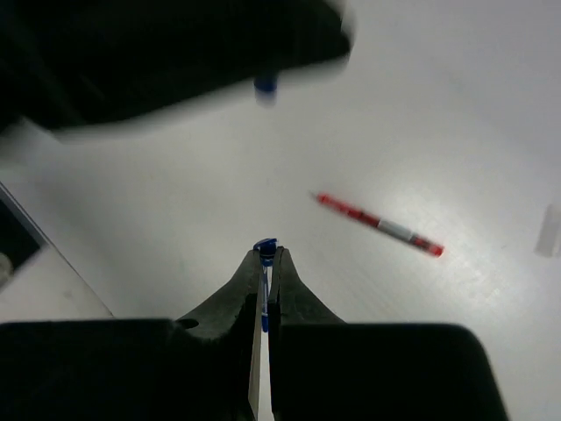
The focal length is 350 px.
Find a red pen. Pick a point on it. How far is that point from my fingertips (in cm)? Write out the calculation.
Where the fingertips would meet: at (270, 257), depth: about 14.9 cm
Red pen: at (400, 232), depth: about 29.6 cm
Ahead = object depth - fingertip depth = 29.6 - 14.9 = 14.7 cm
Right of the fingertips: about 10.6 cm
Down from the fingertips: about -0.2 cm
Distance = sqrt(ahead^2 + right^2 + down^2) = sqrt(14.7^2 + 10.6^2 + (-0.2)^2) = 18.1 cm
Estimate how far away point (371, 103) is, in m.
0.32
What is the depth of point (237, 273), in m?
0.12
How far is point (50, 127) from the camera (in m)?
0.09
